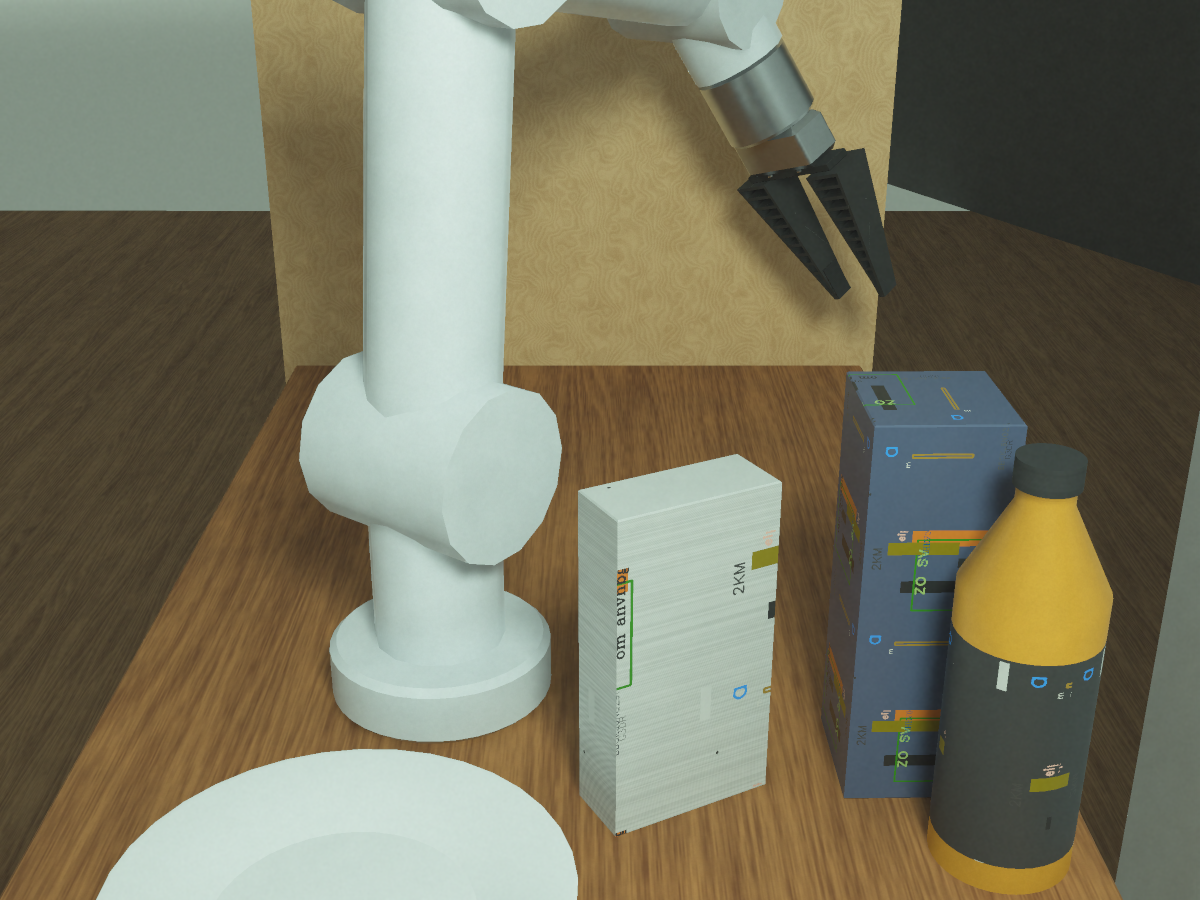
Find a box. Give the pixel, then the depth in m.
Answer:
(675, 638), 0.677 m

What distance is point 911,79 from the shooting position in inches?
208.26

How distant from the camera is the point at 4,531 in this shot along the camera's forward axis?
2.79m

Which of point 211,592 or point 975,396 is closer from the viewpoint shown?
point 975,396

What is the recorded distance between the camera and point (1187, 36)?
13.694 ft

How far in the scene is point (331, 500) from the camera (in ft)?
2.52

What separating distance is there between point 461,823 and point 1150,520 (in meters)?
2.43

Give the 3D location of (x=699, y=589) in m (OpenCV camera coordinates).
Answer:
(0.047, 0.065, 0.674)

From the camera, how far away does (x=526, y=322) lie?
1.31m

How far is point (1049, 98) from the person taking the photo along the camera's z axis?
15.413 feet

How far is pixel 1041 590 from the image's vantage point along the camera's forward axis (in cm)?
61.2

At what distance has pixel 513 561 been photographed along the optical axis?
3.185 ft

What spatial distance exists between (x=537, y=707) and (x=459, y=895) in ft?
0.53

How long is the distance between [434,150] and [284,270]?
0.64 m

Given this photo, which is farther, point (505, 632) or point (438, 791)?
point (505, 632)

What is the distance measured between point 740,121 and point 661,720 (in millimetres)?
536

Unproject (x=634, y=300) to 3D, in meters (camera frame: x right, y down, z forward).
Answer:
(0.031, -0.135, 1.300)

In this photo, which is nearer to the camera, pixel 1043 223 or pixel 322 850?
pixel 322 850
